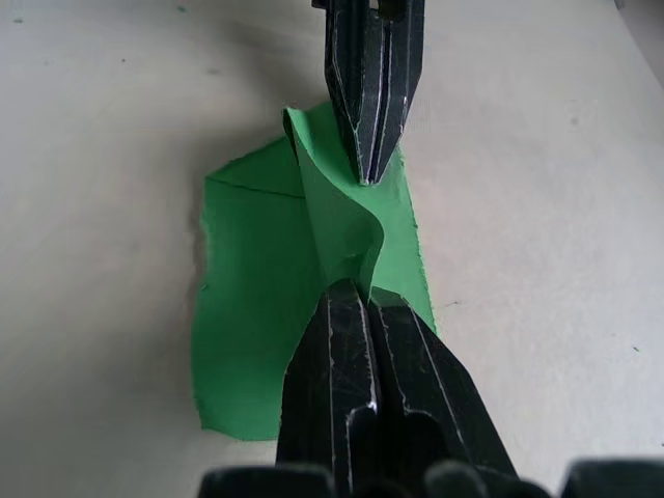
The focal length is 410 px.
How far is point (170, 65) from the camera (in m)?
0.149
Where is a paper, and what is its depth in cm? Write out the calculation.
Position in the image: (292, 225)
Opposite edges: (200, 289), (418, 249)
Size in the image = sqrt((418 - 200)^2 + (289 - 249)^2) = 222 px
Physical size ≈ 7.4 cm
Distance = focal length * physical size / size in the image = 410 * 7.4 / 222 = 13.7 cm
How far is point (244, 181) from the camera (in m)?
0.136
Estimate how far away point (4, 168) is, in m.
0.111
